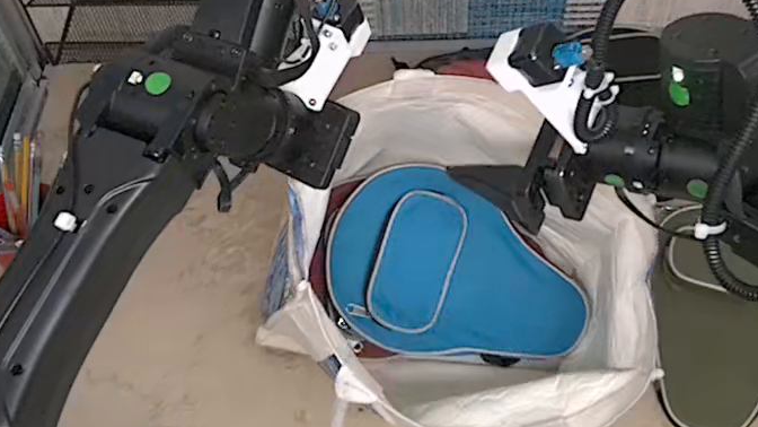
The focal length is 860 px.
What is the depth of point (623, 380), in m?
0.706
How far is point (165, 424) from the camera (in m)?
0.892
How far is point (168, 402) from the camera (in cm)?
91.1
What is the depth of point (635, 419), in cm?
88.6
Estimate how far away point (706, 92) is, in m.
0.508
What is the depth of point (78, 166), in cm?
48.4
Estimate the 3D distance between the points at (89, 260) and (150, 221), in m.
0.038
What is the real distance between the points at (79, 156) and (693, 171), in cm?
37.5
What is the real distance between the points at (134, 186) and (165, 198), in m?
0.018
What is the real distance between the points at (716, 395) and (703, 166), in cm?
44.1
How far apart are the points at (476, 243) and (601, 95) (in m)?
0.367
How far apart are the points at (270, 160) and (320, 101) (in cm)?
6.2
